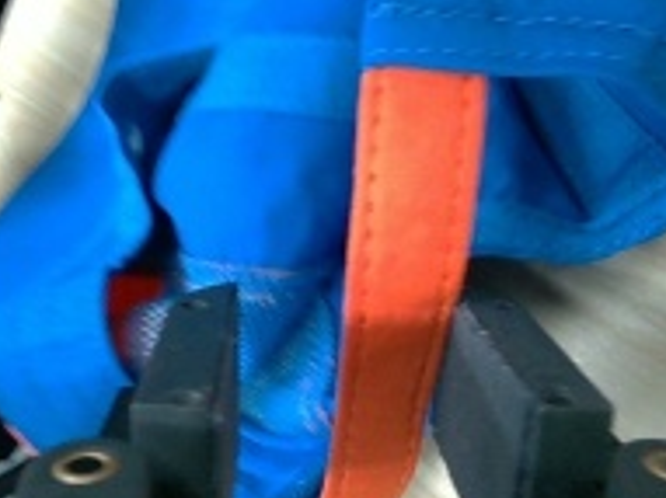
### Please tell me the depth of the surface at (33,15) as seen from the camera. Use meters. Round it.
0.36 m.

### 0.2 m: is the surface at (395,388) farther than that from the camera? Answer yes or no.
No.

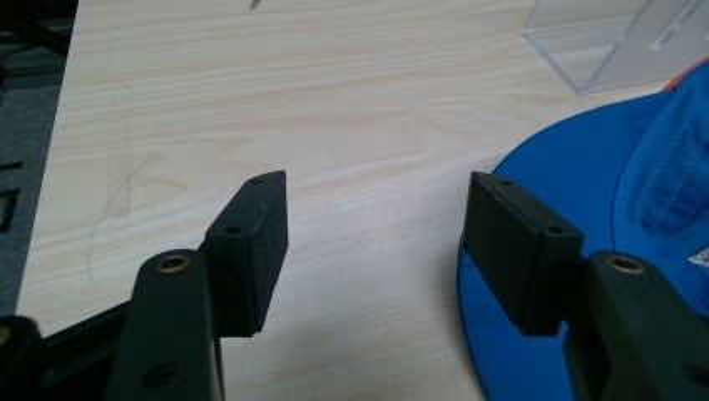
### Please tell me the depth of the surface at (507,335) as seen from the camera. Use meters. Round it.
0.13 m.

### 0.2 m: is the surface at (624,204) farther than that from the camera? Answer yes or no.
No.

